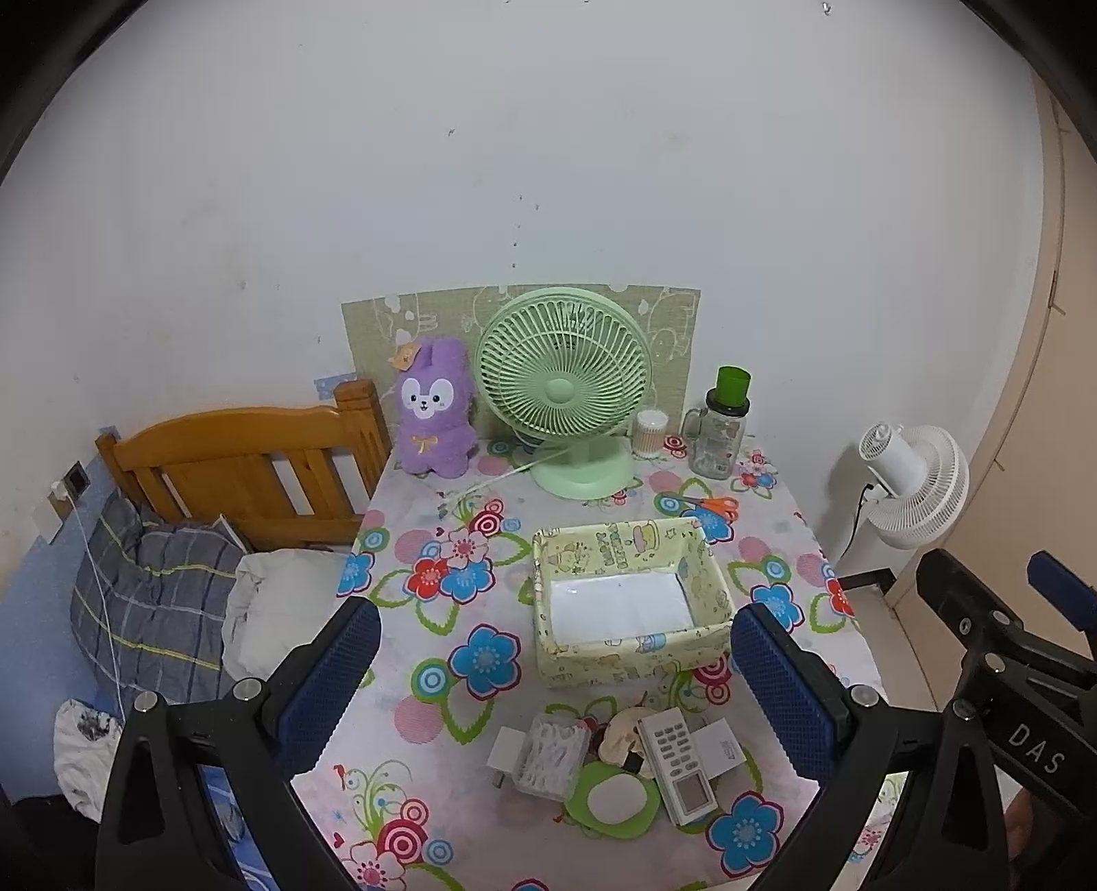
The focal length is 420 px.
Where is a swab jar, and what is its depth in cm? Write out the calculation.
Position in the image: (650, 434)
Edge pixels: (646, 459), (652, 408)
Apparent span = √((652 − 646)² + (459 − 408)²) = 51 px
True span ≈ 8.9 cm
Depth = focal length × true span ÷ apparent span = 420 × 8.9 ÷ 51 = 73.3 cm
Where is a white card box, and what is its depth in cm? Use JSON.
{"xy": [717, 748], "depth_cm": 33.3}
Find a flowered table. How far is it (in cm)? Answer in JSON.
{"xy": [453, 604], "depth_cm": 50.8}
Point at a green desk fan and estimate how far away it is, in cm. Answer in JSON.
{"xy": [566, 391], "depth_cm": 48.6}
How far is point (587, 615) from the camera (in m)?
0.484
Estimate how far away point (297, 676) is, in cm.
7.0
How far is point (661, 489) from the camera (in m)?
0.669
